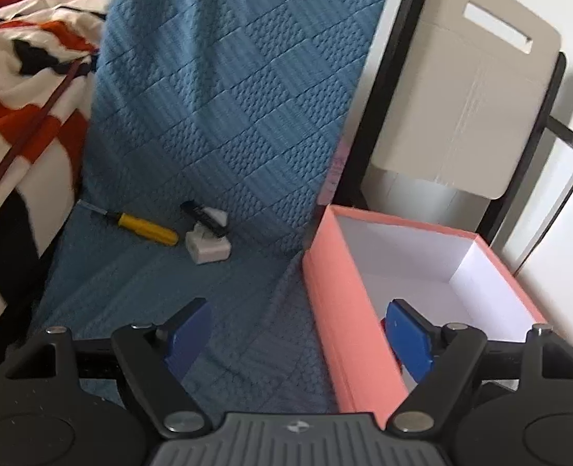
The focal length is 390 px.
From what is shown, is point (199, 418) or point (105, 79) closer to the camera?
point (199, 418)

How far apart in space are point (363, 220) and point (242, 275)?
7.99 inches

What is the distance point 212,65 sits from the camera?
495 millimetres

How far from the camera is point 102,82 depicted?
0.480 metres

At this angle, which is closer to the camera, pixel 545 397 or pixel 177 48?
pixel 545 397

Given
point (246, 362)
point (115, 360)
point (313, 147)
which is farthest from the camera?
point (313, 147)

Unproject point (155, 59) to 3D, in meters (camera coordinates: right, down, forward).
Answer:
(-0.184, -0.238, 0.483)

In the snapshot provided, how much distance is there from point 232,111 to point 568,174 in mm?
603

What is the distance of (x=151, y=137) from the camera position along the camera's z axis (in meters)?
0.535

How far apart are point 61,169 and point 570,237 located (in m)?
0.832

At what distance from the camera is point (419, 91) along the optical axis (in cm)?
53.5

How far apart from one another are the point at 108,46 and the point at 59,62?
0.541ft

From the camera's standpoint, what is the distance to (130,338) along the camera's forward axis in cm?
9.4

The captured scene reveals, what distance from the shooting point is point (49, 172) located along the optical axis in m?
0.442

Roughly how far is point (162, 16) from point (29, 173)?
0.270m

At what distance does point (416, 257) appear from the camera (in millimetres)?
657

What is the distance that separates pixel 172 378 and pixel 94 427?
23 millimetres

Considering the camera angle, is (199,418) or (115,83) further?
(115,83)

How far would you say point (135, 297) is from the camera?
48.2cm

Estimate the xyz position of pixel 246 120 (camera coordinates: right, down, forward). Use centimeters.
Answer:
(-5.9, -16.0, 54.2)

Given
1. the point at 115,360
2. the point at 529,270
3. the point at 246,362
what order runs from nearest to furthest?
the point at 115,360, the point at 246,362, the point at 529,270

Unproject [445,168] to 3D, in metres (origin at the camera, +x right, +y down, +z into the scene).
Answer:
(0.265, -0.106, 0.607)

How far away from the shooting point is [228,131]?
1.799 feet
